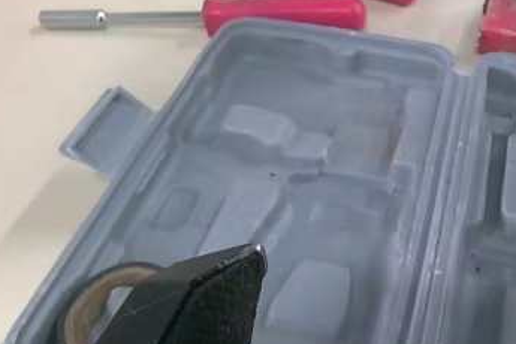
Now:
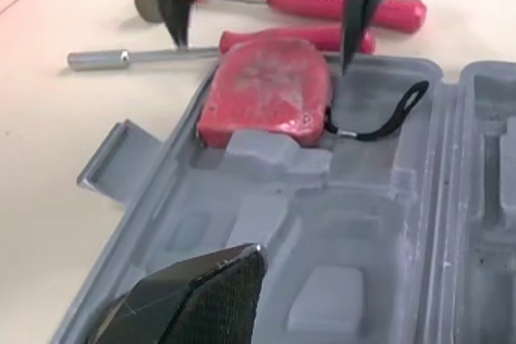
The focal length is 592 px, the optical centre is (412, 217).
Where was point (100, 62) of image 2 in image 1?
[75, 21]
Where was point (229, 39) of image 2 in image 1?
[212, 4]
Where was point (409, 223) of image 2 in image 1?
[403, 222]
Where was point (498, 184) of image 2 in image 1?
[494, 189]
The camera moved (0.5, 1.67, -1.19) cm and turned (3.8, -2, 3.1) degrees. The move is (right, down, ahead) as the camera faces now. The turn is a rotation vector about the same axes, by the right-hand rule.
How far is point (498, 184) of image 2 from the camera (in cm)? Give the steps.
Match in image 1: (494, 189)
Lens distortion: small
Without the rotation = (494, 189) rotated by (-3.8, 2, -3.1) degrees = (514, 223)
Parallax in y = 223 - 184 = 39 px
Pixels from centre = 223 - 217 = 6 px
Depth = (focal length × move down - pixels from centre × move ahead) / parallax = (592 × 1.67 - 6 × (-1.19)) / 39 = (988.64 - (-7.14)) / 39 = 995.78 / 39 = 25.5 cm
